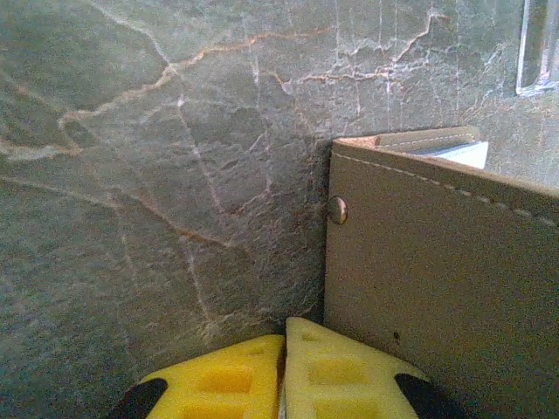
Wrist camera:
A string stretched from the spot at 353,171 to the round brass stud at 338,210 would measure ten millimetres.
Measured from the camera, the round brass stud at 338,210 is seventy-nine millimetres away.
The distance from the camera to the spot at 353,171 is seventy-four millimetres.
Depth comparison of the spot at 165,381 and the spot at 362,81: the farther is the spot at 362,81.
The spot at 390,69 has a depth from the camera of ninety millimetres.
Along the camera's viewing axis, the spot at 305,42 is seventy-one millimetres out.
The estimated distance from the spot at 305,42 to the spot at 362,81 is twenty millimetres.
